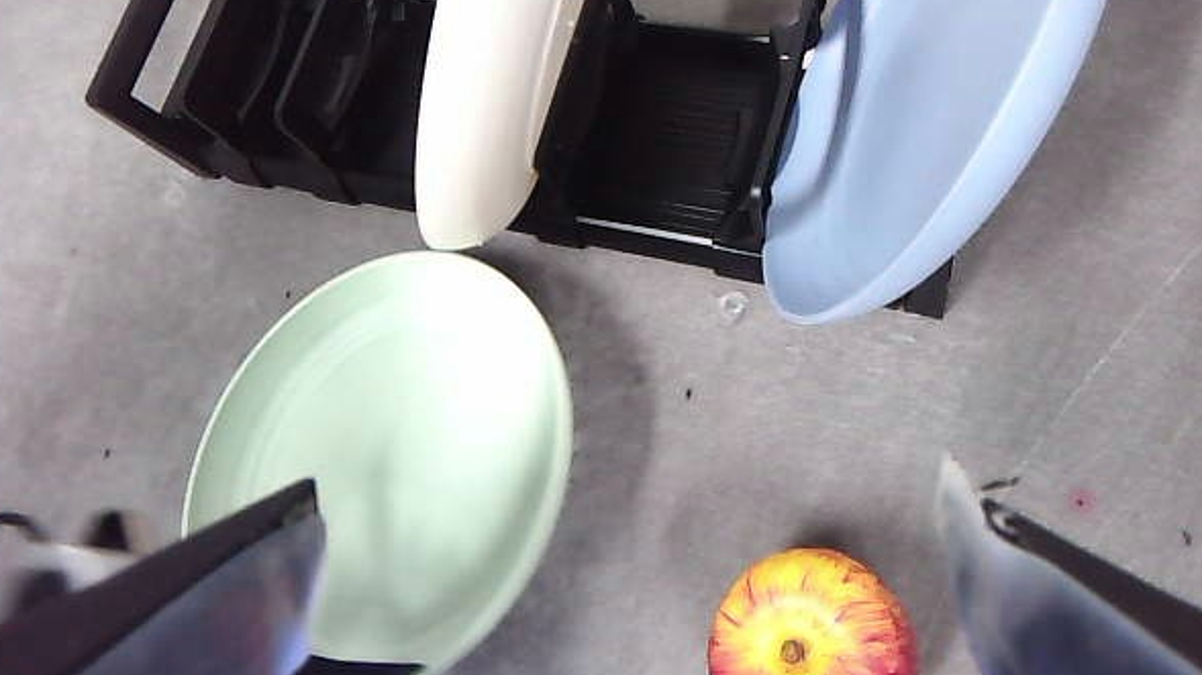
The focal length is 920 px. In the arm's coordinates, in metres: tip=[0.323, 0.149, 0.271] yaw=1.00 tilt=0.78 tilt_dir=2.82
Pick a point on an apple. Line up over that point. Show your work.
Apple: pixel (811, 659)
Where the gripper would land: (768, 612)
Offset right in the picture ≈ 0.013 m
Offset up in the picture ≈ -0.014 m
Picture right, in the arm's axes = (cos(yaw), sin(yaw)) = (cos(1.00), sin(1.00)) = (0.540, 0.841)
Picture up, in the arm's axes = (-sin(yaw), cos(yaw)) = (-0.841, 0.540)
Move = offset right × picture right + offset up × picture up = 0.013 × (0.540, 0.841) + (-0.014) × (-0.841, 0.540) = (0.019, 0.003) m
Goal = tip + move = (0.323, 0.149) + (0.019, 0.003) = (0.342, 0.152) m
Distance to move = √(0.019² + 0.003²) = 0.019 m
Lined up before moving (within 0.02 m)? 0.019 < 0.02, so yes
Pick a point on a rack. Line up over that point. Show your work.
Rack: pixel (664, 109)
Where the gripper would land: (768, 612)
Offset right in the picture ≈ -0.044 m
Offset up in the picture ≈ 0.235 m
Picture right, in the arm's axes = (cos(yaw), sin(yaw)) = (cos(1.00), sin(1.00)) = (0.540, 0.841)
Picture up, in the arm's axes = (-sin(yaw), cos(yaw)) = (-0.841, 0.540)
Move = offset right × picture right + offset up × picture up = -0.044 × (0.540, 0.841) + 0.235 × (-0.841, 0.540) = (-0.221, 0.090) m
Goal = tip + move = (0.323, 0.149) + (-0.221, 0.090) = (0.102, 0.239) m
Distance to move = √((-0.221)² + 0.090²) = 0.239 m
Lined up before moving (within 0.02 m)? 0.239 ≥ 0.02, so no
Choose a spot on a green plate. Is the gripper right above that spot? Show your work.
Green plate: pixel (388, 441)
Where the gripper would land: (768, 612)
Offset right in the picture ≈ -0.178 m
Offset up in the picture ≈ 0.082 m
Picture right, in the arm's axes = (cos(yaw), sin(yaw)) = (cos(1.00), sin(1.00)) = (0.540, 0.841)
Picture up, in the arm's axes = (-sin(yaw), cos(yaw)) = (-0.841, 0.540)
Move = offset right × picture right + offset up × picture up = -0.178 × (0.540, 0.841) + 0.082 × (-0.841, 0.540) = (-0.165, -0.105) m
Goal = tip + move = (0.323, 0.149) + (-0.165, -0.105) = (0.158, 0.044) m
Distance to move = √((-0.165)² + (-0.105)²) = 0.196 m
Lined up (within 0.02 m)? 0.196 ≥ 0.02, so no
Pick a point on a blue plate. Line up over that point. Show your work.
Blue plate: pixel (949, 68)
Where the gripper would land: (768, 612)
Offset right in the picture ≈ 0.073 m
Offset up in the picture ≈ 0.173 m
Picture right, in the arm's axes = (cos(yaw), sin(yaw)) = (cos(1.00), sin(1.00)) = (0.540, 0.841)
Picture up, in the arm's axes = (-sin(yaw), cos(yaw)) = (-0.841, 0.540)
Move = offset right × picture right + offset up × picture up = 0.073 × (0.540, 0.841) + 0.173 × (-0.841, 0.540) = (-0.106, 0.155) m
Goal = tip + move = (0.323, 0.149) + (-0.106, 0.155) = (0.217, 0.304) m
Distance to move = √((-0.106)² + 0.155²) = 0.188 m
Lined up before moving (within 0.02 m)? 0.188 ≥ 0.02, so no
